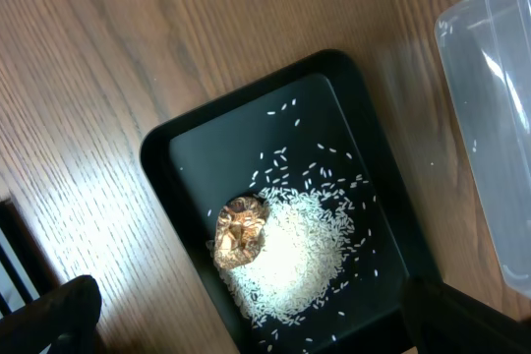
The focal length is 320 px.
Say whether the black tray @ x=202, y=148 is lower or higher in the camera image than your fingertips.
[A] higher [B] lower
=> A
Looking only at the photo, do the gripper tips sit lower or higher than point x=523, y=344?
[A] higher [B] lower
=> A
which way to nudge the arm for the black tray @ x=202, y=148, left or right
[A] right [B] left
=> B
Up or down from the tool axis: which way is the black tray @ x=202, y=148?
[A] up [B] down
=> B
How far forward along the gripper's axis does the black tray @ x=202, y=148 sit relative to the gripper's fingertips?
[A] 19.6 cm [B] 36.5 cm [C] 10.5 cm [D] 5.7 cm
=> A
